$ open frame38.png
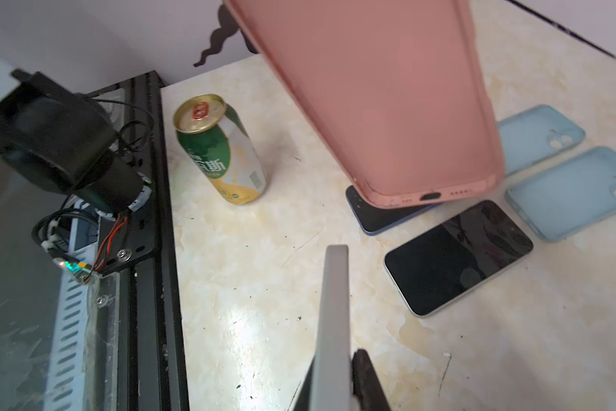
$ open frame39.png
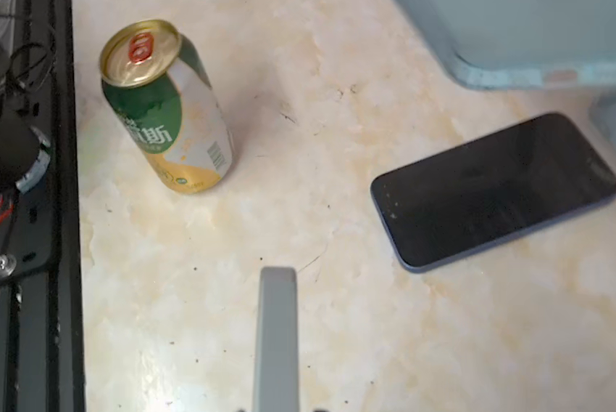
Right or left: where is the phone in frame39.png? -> Right
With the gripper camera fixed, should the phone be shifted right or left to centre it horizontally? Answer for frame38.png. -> Left
